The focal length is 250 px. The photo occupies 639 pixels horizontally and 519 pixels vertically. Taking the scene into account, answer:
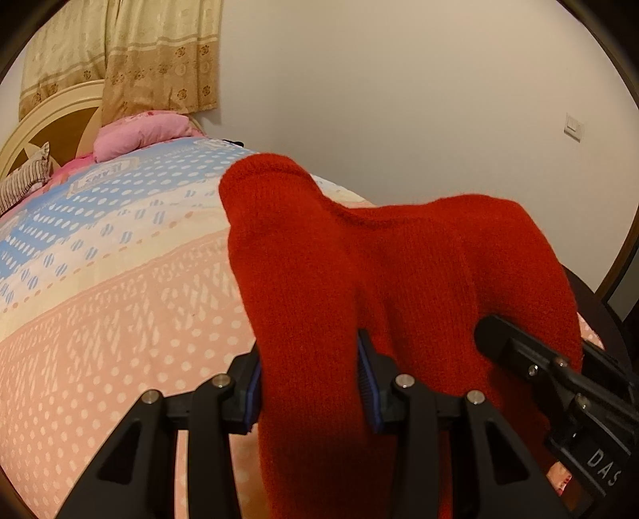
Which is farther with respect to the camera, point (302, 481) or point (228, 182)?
point (228, 182)

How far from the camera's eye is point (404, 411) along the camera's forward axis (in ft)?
0.209

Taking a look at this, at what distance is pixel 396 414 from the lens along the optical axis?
6.3 cm

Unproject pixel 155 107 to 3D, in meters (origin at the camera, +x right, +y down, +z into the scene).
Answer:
(-0.972, -1.037, 1.030)

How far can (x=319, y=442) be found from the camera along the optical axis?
0.076 m

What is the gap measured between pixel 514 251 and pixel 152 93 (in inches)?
69.98

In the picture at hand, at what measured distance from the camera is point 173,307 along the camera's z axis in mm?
224

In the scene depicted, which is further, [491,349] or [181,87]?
[181,87]

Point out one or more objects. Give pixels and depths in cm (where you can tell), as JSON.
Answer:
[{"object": "red knitted garment", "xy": [360, 260], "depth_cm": 13.2}, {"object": "striped pillow", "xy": [24, 182]}, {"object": "bed", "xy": [100, 280], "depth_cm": 23.8}, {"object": "white wall", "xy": [399, 80], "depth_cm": 87.3}, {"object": "pink pillow", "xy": [140, 134], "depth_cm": 79.6}]

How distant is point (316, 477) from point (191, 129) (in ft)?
4.477

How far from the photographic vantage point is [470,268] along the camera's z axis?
0.109 m

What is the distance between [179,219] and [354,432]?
39.0 centimetres

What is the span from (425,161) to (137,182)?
1.182m

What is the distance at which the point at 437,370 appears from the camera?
0.101 m

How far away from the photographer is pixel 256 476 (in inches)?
4.74

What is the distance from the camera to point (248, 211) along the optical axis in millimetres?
121

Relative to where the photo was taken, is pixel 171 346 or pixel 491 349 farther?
pixel 171 346

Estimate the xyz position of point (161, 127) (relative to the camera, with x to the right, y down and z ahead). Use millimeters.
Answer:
(-724, -706, 866)
